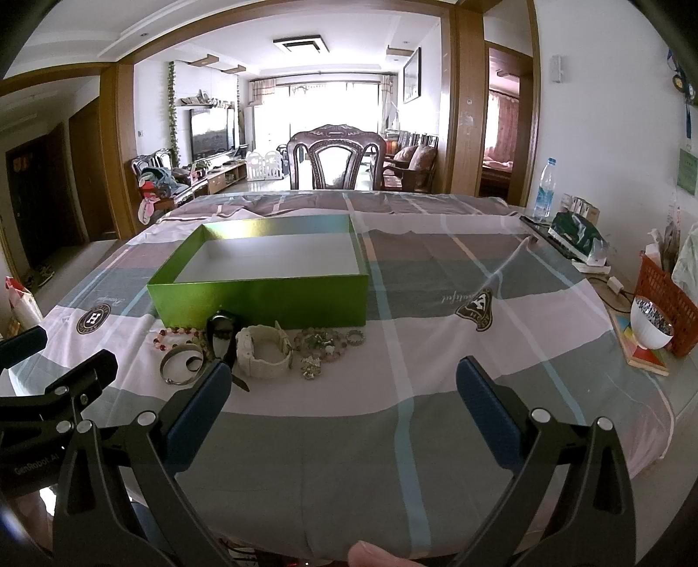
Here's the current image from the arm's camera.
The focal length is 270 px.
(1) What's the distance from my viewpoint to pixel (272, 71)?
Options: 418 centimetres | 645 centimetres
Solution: 418 centimetres
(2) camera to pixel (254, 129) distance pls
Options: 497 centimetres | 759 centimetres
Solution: 497 centimetres
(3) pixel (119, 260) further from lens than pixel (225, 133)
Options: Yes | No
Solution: No
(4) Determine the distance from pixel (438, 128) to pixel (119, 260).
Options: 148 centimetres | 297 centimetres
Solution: 297 centimetres
